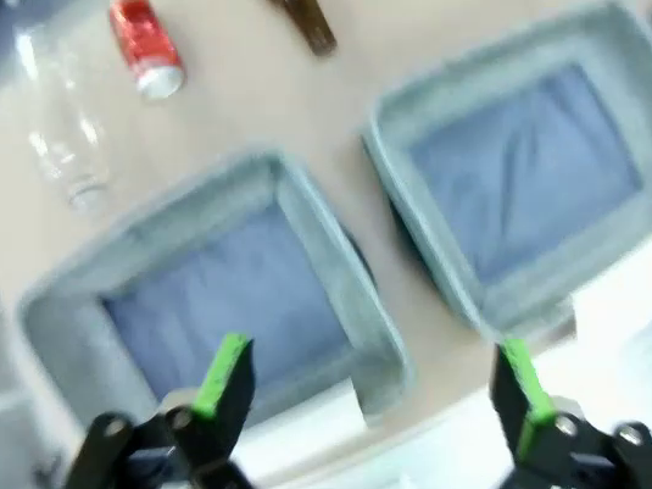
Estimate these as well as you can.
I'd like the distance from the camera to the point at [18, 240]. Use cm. ~44.4 centimeters
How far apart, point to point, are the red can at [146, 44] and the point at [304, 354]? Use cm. ~34.2 centimeters
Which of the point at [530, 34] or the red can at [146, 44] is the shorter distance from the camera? the point at [530, 34]
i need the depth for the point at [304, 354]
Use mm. ~404 millimeters
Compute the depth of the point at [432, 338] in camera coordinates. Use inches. ~15.8 inches
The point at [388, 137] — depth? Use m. ~0.381 meters
